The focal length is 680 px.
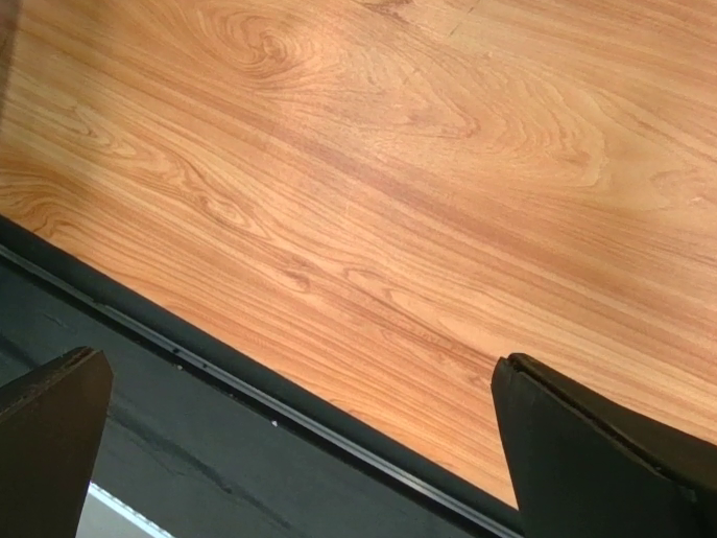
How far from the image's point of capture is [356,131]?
33.9 cm

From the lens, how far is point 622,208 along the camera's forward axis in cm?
30.5

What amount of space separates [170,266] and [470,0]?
0.22 metres

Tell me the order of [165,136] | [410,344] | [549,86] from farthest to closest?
[165,136] → [410,344] → [549,86]

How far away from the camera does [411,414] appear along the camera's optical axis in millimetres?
362

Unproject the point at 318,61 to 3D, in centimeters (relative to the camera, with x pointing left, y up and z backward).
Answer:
(2.0, 10.4, -33.8)

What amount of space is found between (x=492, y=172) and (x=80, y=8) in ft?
0.83

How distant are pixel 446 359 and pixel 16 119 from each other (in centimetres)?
30.6

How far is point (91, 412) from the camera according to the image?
5.36 inches

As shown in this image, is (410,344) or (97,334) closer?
(410,344)

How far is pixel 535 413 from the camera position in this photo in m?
0.12

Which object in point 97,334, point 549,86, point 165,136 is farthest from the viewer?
point 97,334

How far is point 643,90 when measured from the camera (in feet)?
0.96

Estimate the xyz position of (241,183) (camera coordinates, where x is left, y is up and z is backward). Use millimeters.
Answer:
(65, 47, -367)

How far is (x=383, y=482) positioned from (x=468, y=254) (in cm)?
13.9

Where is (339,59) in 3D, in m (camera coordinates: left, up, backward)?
(0.010, 0.103, -0.334)

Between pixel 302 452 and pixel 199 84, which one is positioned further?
pixel 302 452

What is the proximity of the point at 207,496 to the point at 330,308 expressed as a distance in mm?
158

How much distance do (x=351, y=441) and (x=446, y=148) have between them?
17.0 centimetres

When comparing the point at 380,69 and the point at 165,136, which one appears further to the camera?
the point at 165,136

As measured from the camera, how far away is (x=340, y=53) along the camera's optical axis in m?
0.33

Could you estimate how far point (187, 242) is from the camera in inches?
15.28

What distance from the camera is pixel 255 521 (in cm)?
41.0
